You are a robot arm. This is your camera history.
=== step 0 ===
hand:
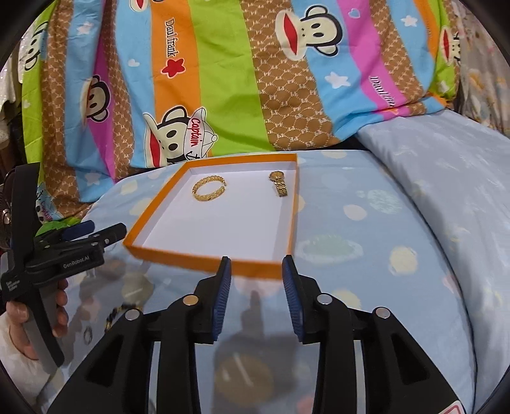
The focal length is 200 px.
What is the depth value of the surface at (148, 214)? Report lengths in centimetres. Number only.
25.9
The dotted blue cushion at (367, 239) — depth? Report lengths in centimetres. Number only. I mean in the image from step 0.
19.3
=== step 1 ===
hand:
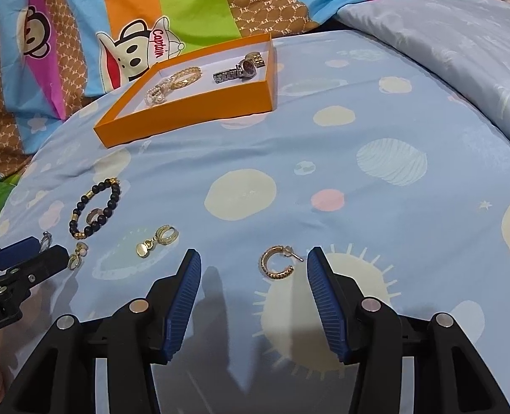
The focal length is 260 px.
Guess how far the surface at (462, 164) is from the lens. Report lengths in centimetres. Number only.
13.4
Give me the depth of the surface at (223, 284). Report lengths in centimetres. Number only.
13.2
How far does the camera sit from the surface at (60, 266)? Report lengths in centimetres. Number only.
14.6
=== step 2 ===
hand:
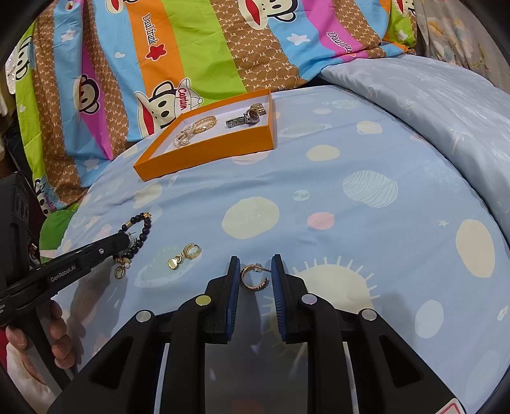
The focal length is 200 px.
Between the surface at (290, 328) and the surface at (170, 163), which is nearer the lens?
surface at (290, 328)
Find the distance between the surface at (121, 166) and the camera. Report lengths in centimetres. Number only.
36.9
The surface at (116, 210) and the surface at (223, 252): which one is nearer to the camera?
surface at (223, 252)
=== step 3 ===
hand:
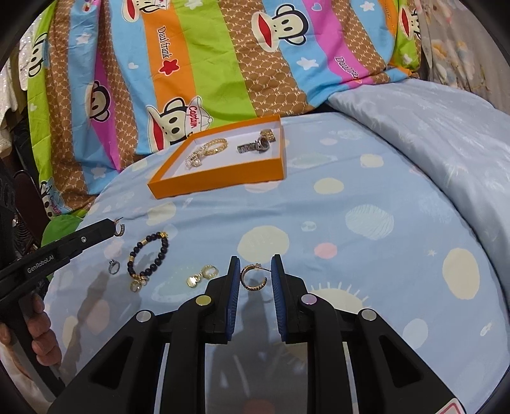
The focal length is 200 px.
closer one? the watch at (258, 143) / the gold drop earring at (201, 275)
gold drop earring
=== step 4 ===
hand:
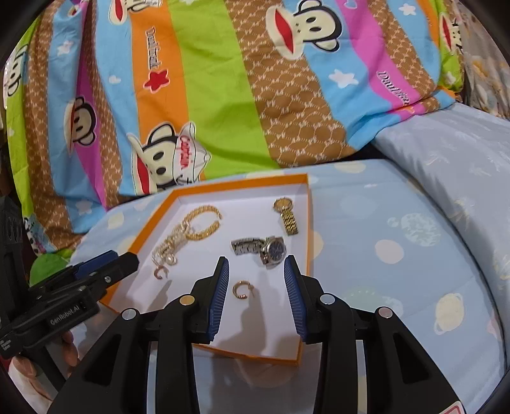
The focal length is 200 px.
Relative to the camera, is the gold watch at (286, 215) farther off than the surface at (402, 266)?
Yes
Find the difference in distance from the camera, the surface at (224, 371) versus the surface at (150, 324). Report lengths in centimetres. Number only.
5.0
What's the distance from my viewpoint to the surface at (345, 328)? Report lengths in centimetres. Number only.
5.7
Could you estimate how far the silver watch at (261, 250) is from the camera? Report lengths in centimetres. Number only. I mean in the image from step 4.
18.4
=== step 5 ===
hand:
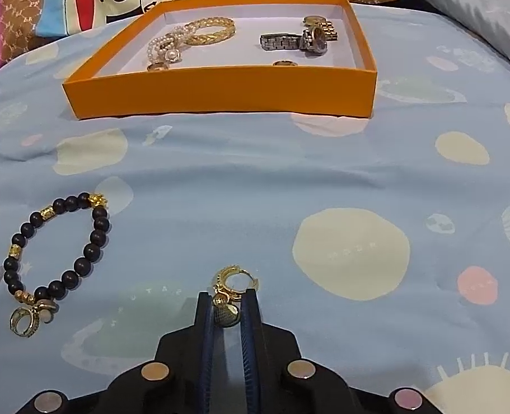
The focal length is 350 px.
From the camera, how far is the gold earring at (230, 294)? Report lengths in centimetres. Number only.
12.7
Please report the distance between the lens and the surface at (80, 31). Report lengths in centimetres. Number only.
44.0
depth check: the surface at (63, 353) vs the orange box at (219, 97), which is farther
orange box at (219, 97)
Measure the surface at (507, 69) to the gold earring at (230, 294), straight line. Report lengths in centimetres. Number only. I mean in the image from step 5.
32.2
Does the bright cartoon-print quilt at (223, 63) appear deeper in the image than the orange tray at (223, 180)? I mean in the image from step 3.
Yes
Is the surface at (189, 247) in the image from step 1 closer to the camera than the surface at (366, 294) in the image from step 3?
No
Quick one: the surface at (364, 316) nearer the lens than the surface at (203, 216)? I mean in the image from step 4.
Yes
